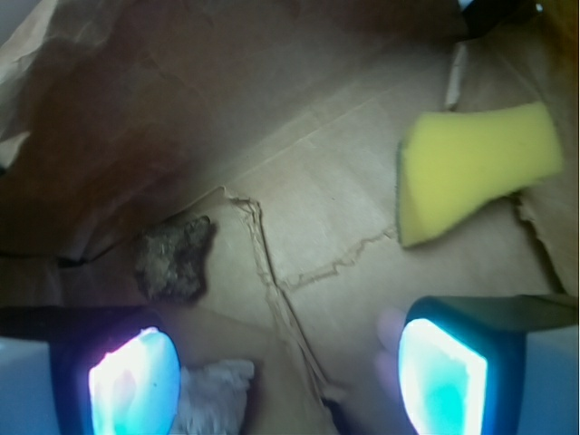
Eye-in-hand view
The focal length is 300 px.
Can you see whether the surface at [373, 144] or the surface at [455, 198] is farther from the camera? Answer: the surface at [373, 144]
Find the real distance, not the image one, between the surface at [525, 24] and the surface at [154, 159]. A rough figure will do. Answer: 19 cm
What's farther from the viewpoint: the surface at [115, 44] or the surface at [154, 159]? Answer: the surface at [154, 159]
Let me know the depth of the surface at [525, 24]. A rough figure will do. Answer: 12 cm
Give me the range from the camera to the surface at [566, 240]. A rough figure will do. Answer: 11 cm
